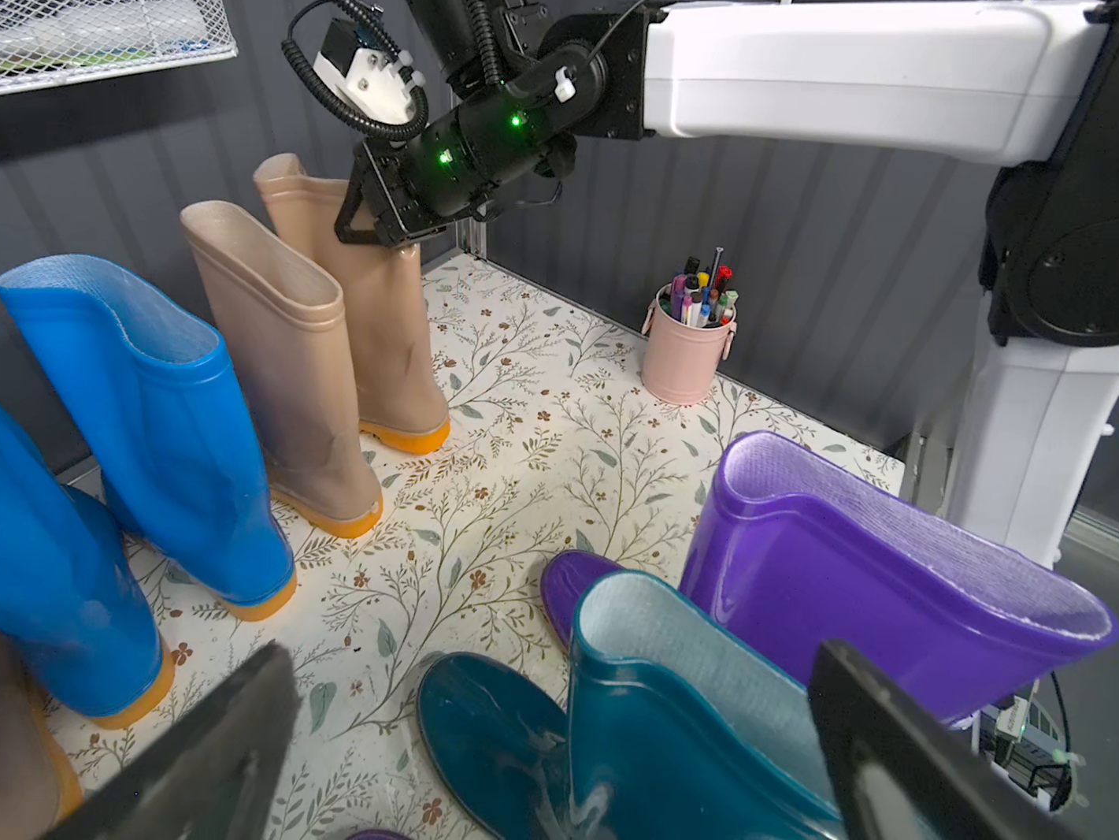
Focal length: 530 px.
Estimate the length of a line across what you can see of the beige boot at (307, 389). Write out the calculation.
Real span: about 28.4 cm
Endpoints: (246, 212), (358, 536)
Apparent span = sqrt((358 - 246)^2 + (536 - 212)^2) = 343 px
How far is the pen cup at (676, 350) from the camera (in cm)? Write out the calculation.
Real span: about 8.7 cm
Endpoints: (648, 341), (717, 365)
Apparent span = sqrt((717 - 648)^2 + (365 - 341)^2) = 73 px
Distance from the camera = focal length * real span / apparent span = 530 * 8.7 / 73 = 63.2 cm
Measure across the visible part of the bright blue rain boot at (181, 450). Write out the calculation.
Real span: about 28.9 cm
Endpoints: (78, 255), (268, 616)
Apparent span = sqrt((268 - 78)^2 + (616 - 255)^2) = 408 px
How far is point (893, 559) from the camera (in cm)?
23.3
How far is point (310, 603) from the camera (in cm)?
46.4
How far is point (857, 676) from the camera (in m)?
0.08
